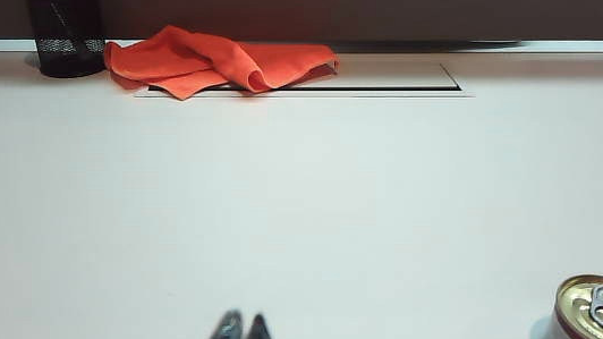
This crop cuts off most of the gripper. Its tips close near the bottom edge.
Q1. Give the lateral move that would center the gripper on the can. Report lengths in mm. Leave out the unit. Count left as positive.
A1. -154

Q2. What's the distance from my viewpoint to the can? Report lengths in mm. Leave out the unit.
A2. 250

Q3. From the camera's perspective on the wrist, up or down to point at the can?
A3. down

